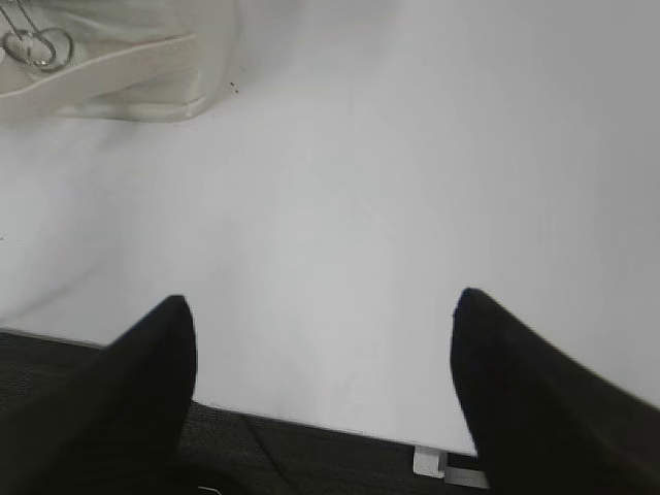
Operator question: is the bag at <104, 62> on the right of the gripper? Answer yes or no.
No
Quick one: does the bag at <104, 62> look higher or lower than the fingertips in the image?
Higher.
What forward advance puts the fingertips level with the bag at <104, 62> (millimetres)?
About 236 mm.
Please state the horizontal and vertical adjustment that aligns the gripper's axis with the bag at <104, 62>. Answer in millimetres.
134 mm left, 36 mm up.
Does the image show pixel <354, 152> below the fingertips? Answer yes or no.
No.
